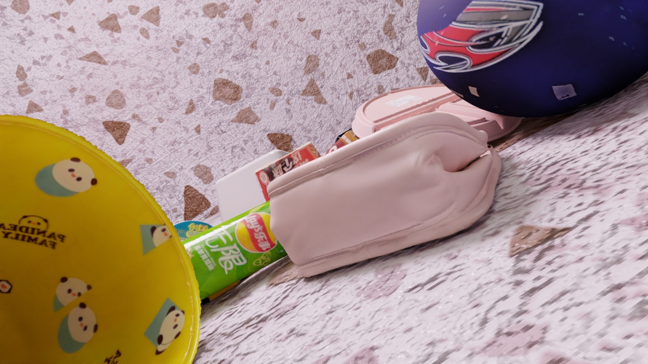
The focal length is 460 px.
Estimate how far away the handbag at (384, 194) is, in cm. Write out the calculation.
Edge pixels: (278, 239), (494, 149)
True size ≈ 22.9 cm
Size in pixels = √((494 − 278)² + (239 − 149)²) = 234 px
Depth = focal length × true size ÷ size in pixels = 460 × 22.9 ÷ 234 = 45.0 cm
